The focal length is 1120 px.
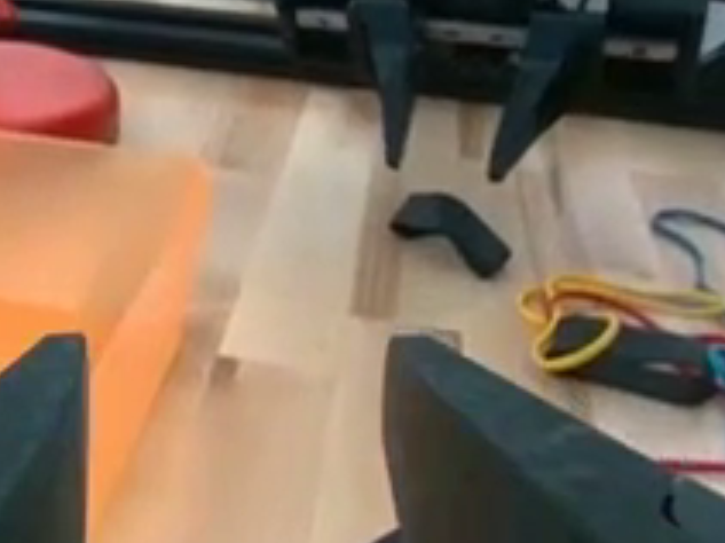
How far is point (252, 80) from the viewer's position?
68.2 cm

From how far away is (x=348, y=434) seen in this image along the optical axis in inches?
14.80

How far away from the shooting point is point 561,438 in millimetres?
87

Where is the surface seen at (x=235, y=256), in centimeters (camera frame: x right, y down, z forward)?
(-5.6, -0.7, 47.6)

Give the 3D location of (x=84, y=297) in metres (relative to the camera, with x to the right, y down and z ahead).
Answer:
(-0.106, 0.010, 0.415)

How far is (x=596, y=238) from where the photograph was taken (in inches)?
21.15

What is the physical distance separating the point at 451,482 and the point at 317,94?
590 mm

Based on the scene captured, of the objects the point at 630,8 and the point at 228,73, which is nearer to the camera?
the point at 630,8

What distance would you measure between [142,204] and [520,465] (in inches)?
13.12

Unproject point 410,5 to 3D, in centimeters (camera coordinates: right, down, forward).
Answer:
(2.0, -12.1, 51.1)

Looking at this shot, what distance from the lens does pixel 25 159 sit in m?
0.40

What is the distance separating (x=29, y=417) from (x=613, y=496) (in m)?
0.04

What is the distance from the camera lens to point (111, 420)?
312 mm

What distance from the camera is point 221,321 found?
0.43 m

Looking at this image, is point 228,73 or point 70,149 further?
point 228,73

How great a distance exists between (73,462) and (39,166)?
33.2 cm

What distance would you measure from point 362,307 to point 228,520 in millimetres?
141

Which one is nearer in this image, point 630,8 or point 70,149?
point 70,149

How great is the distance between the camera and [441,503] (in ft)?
0.31

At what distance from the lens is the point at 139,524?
1.055ft

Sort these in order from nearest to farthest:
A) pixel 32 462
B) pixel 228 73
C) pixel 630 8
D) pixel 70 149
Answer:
1. pixel 32 462
2. pixel 70 149
3. pixel 630 8
4. pixel 228 73

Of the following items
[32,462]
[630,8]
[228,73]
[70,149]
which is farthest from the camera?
[228,73]

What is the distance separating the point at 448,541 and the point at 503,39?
1.448 feet
